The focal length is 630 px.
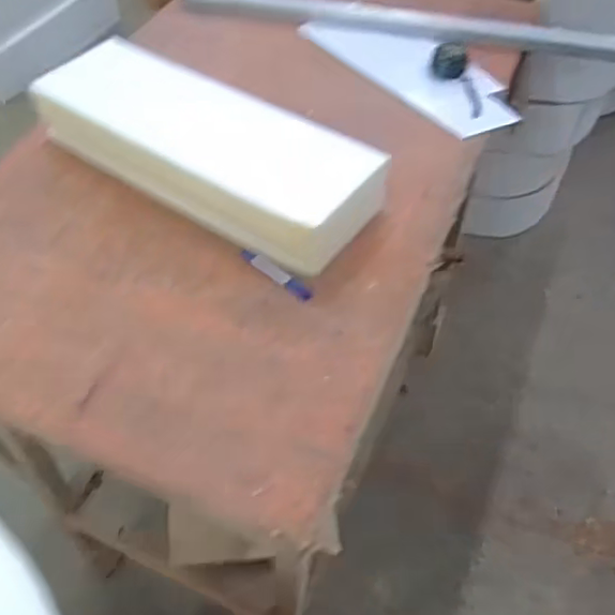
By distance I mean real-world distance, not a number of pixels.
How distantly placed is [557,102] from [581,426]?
877 mm

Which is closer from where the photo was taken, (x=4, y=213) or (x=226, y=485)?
(x=226, y=485)

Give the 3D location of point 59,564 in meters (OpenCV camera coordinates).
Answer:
(-0.502, 0.519, 1.223)

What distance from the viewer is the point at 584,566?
135.0 cm

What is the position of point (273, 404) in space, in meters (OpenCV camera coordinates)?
(-0.042, 0.119, 0.766)

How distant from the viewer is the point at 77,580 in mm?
1235

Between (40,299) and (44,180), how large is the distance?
0.990 feet

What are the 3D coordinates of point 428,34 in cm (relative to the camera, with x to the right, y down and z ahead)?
(23.2, -53.0, 129.7)

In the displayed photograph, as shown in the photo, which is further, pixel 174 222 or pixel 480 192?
pixel 480 192

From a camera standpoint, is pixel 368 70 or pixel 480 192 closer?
pixel 368 70

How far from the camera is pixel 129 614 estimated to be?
123.9 centimetres

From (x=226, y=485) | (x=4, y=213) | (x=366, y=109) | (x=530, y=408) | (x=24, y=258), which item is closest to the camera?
(x=226, y=485)

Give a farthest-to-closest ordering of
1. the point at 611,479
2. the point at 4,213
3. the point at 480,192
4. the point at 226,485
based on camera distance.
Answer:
the point at 480,192
the point at 611,479
the point at 4,213
the point at 226,485

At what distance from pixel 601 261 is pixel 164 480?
5.764 feet

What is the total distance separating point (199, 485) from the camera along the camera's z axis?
717 millimetres

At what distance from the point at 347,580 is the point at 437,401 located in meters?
0.580

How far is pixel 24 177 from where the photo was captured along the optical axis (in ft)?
3.504

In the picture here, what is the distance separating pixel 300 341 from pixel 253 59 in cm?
71.4

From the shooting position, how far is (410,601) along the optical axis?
124.7 cm

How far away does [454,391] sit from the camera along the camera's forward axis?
1.669m

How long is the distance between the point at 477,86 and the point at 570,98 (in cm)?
72.7

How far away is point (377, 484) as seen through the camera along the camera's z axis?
1292 mm

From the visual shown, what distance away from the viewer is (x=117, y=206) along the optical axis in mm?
985
